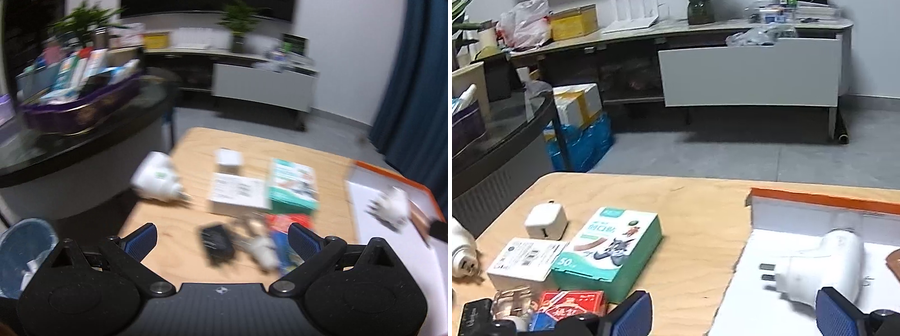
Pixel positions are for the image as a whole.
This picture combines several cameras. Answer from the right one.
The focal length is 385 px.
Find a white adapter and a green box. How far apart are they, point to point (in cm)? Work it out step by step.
White adapter: at (827, 271), depth ≈ 27.1 cm
Green box: at (608, 253), depth ≈ 33.1 cm
Difference across the image ≈ 18.0 cm
Depth difference = 33.1 − 27.1 = 6.0 cm
Total distance = √(difference across the image² + depth difference²) = √(18.0² + 6.0²) = 19.0 cm
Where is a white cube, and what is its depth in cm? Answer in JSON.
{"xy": [547, 222], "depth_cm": 38.7}
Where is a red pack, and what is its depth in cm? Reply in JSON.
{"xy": [572, 303], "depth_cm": 29.5}
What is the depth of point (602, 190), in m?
0.49
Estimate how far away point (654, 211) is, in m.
0.44
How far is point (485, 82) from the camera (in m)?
0.64
